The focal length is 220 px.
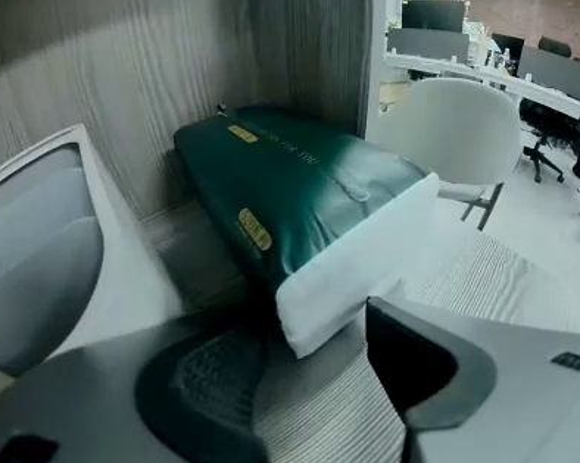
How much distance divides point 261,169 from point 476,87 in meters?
0.50

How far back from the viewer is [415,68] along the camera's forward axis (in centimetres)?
145.6

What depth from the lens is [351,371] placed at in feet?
0.35

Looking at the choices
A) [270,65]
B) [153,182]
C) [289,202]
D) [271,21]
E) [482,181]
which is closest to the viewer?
[289,202]

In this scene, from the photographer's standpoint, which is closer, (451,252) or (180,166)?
(451,252)

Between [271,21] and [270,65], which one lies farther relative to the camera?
[270,65]

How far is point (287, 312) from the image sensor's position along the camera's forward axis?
0.08 m

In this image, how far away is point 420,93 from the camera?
15.47 inches

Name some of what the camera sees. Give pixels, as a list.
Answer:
- white rounded bin (31,263)

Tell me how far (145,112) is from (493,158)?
684mm

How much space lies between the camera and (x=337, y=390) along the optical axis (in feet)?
0.33

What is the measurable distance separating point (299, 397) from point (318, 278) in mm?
74

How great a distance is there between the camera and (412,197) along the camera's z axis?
3.28 inches

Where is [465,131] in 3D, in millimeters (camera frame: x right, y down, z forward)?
(403, -219, 385)

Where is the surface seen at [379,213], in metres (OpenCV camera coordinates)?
(0.032, -0.006, 0.077)

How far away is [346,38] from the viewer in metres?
0.09

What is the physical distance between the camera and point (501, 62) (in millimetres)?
983

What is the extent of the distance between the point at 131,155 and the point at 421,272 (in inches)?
9.53
